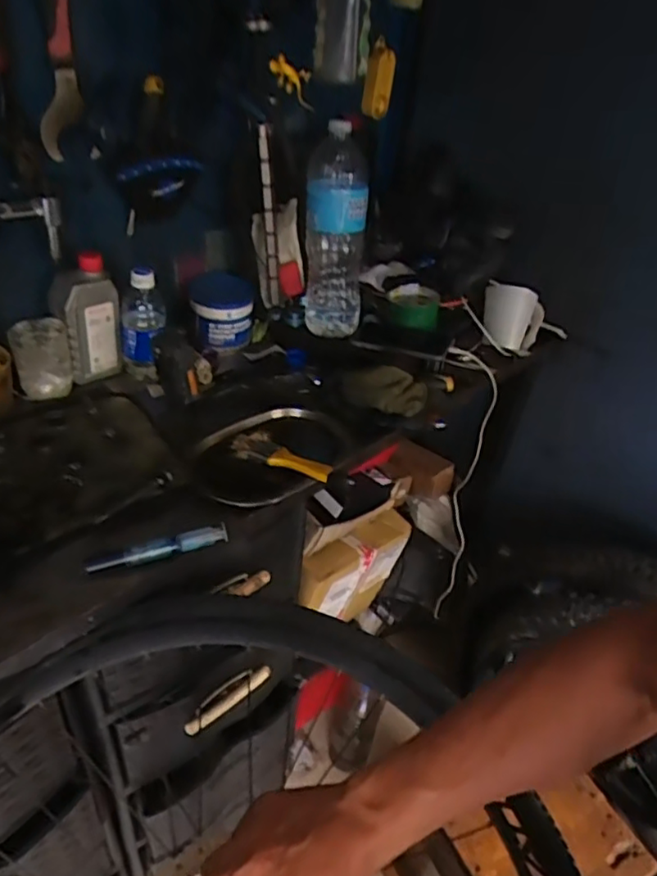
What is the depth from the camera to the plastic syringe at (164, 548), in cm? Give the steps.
Edges: (84, 568), (227, 533)
True size across the view: about 15.5 cm
Apparent size = sqrt((227 - 84)^2 + (568 - 533)^2) = 147 px
Focal length: about 620 px
Depth = focal length * true size / apparent size = 620 * 15.5 / 147 = 65.4 cm
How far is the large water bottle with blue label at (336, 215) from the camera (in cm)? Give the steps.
Edges: (337, 119), (334, 338)
True size across the view: about 33.6 cm
Apparent size = sqrt((337 - 334)^2 + (338 - 119)^2) = 219 px
Depth = focal length * true size / apparent size = 620 * 33.6 / 219 = 95.1 cm
